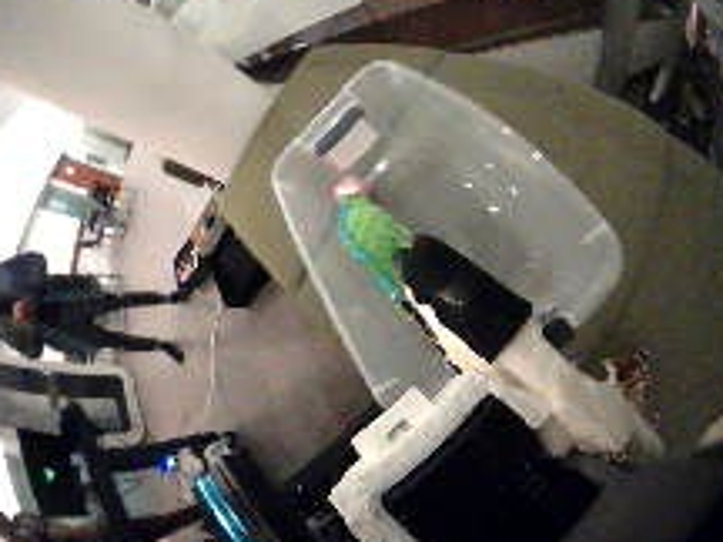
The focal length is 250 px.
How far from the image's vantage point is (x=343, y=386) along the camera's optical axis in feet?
3.383

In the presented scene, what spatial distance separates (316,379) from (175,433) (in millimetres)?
1884

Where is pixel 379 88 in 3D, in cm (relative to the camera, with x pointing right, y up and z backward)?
(4.0, 32.2, -37.8)

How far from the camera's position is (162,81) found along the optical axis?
57.2 centimetres

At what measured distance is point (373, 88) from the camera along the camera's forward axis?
0.378 m

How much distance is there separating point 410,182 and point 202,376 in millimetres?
1888

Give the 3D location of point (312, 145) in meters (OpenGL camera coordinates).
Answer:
(-0.089, 0.236, -0.431)

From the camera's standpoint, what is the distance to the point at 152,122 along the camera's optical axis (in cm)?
65.7

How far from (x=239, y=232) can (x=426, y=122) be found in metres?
0.672

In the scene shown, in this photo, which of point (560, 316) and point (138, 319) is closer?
point (560, 316)

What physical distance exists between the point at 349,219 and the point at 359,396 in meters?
0.850

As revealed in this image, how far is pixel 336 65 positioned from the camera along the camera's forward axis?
2.171 feet

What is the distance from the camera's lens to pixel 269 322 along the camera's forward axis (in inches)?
50.57

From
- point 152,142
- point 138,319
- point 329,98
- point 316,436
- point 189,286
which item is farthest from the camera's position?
point 138,319

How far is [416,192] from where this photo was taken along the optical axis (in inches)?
18.94

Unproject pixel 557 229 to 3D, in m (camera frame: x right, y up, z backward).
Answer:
(0.237, 0.043, -0.258)

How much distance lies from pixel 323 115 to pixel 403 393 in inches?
17.76

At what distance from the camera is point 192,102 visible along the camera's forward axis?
0.712 metres

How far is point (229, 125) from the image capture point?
35.00 inches

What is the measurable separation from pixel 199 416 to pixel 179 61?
219.1 centimetres

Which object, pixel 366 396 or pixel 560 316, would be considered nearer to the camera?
pixel 560 316

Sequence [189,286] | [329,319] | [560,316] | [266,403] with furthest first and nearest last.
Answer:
[189,286], [266,403], [329,319], [560,316]

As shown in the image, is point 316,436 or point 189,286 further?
point 189,286
